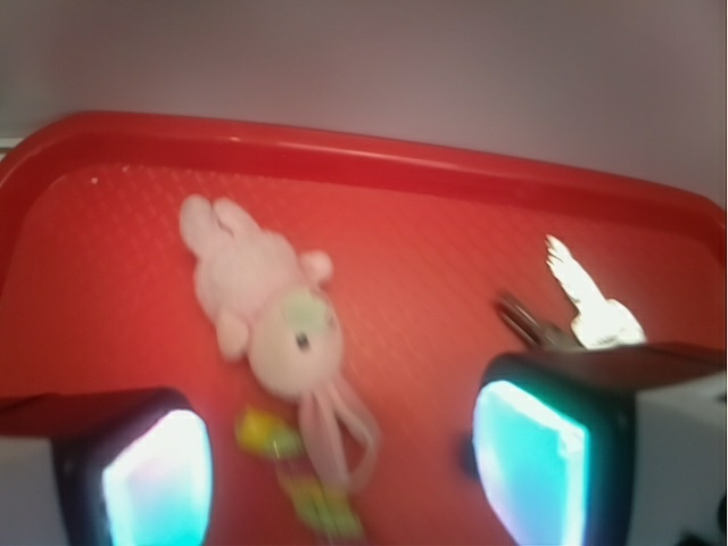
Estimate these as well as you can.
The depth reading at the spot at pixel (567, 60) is 13.9 cm.
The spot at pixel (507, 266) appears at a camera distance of 18.0 cm.
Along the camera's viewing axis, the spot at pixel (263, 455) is 13.5 cm out.
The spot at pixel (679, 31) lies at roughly 12.3 cm from the camera.
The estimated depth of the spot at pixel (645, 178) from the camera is 18.6 cm.
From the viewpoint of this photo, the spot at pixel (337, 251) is 17.2 cm away.
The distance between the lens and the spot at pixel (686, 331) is 18.2 cm.
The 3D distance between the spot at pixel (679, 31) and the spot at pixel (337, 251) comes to 16.3 cm.
